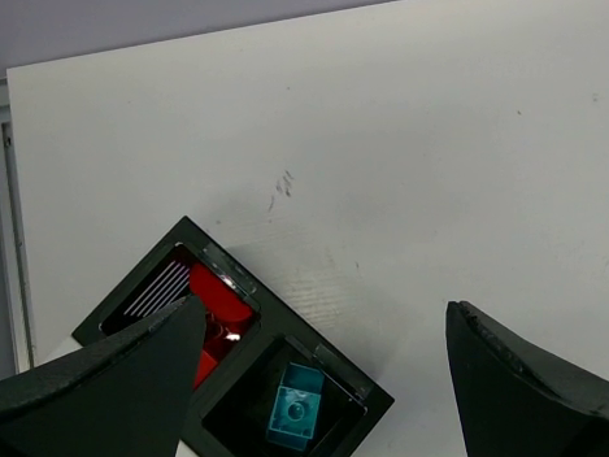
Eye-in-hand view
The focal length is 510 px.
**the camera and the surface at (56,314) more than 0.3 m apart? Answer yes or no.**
Yes

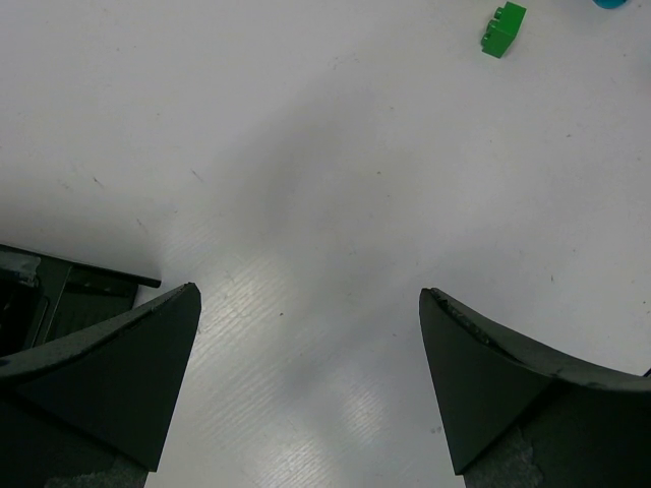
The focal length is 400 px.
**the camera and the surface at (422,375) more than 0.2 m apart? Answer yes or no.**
Yes

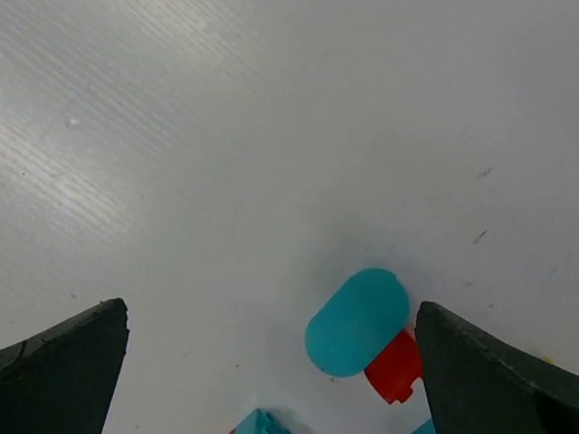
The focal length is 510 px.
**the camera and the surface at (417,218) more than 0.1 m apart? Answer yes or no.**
Yes

